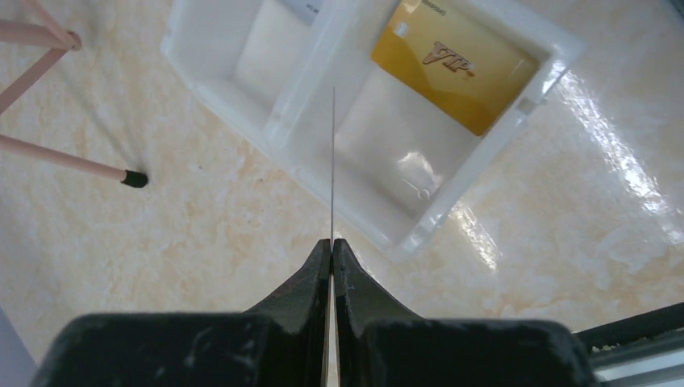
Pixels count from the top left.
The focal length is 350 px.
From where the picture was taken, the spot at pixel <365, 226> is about 266 millimeters away.
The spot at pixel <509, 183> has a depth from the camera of 257 millimeters.
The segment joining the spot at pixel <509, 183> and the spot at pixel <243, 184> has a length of 253 millimeters.
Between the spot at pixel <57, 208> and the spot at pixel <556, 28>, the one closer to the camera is the spot at pixel <556, 28>.
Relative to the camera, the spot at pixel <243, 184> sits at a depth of 367 millimeters.
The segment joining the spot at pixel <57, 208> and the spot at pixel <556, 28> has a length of 676 millimeters.
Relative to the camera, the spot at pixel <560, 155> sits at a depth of 238 millimeters.
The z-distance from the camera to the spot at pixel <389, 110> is 279 millimeters.
